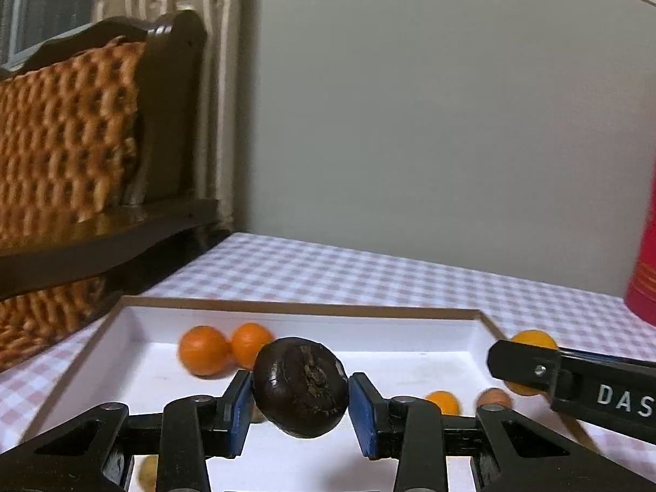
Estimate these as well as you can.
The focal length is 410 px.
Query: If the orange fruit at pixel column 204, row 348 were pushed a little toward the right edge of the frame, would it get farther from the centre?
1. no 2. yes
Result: 1.
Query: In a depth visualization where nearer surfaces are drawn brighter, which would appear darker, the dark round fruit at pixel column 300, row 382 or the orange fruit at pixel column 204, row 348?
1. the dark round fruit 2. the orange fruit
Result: 2.
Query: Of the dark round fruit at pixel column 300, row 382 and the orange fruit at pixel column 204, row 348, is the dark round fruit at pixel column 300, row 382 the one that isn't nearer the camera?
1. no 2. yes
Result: 1.
